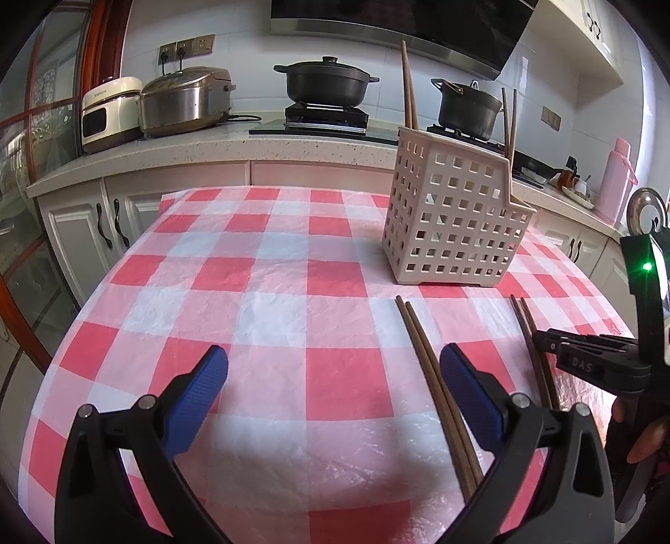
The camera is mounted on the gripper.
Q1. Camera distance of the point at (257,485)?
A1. Approximately 10.1 cm.

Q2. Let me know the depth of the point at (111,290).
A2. Approximately 20.0 cm.

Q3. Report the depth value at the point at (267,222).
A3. Approximately 34.3 cm.

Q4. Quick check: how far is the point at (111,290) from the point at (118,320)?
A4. Approximately 5.5 cm.

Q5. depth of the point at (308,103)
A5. Approximately 56.5 cm.

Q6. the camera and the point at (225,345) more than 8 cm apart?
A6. Yes.

